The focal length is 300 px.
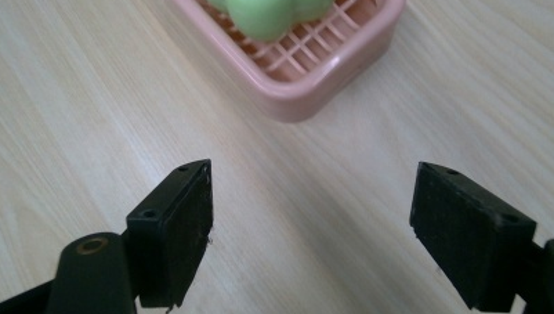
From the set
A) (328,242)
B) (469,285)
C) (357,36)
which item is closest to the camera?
(469,285)

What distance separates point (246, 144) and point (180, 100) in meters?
0.046

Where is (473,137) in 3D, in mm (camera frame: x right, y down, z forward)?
(99, -10, 148)

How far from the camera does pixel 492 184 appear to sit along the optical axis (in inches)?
5.65

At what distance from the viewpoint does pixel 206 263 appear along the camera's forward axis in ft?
0.505

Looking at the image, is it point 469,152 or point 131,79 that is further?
point 131,79

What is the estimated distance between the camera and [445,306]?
0.139m

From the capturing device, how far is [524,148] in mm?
145

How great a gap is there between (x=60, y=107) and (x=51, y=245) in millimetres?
79

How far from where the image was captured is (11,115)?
0.180m

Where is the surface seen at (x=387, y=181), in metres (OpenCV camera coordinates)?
(0.056, 0.012, 0.150)

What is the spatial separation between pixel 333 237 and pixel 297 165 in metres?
0.040

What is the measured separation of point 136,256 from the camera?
0.067 meters

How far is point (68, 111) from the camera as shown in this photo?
0.176m

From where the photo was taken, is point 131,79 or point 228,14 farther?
point 131,79

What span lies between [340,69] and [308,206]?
0.068 meters

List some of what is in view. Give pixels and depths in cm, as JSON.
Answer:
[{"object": "pink soap dish", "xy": [336, 58], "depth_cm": 12.7}]

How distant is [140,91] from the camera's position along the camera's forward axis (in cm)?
17.3
